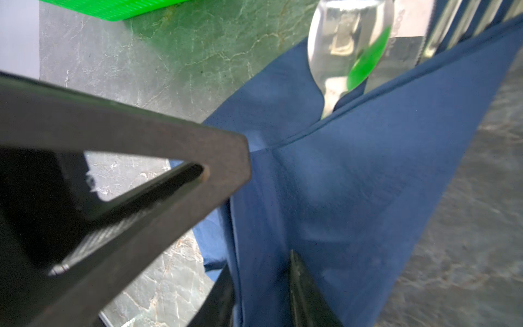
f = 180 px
With respect to the camera, is the green perforated basket seen at (111, 10) moved farther or closer when it's brought to the spoon seen at (335, 72)?
[A] closer [B] farther
A
The spoon seen at (335, 72): which way does the green perforated basket seen at (111, 10) have to move to get there, right or left?
[A] left [B] right
B
Determine whether the spoon seen at (335, 72) is down or up from the green perforated basket seen at (111, 10) in the image.
[A] down [B] up
A
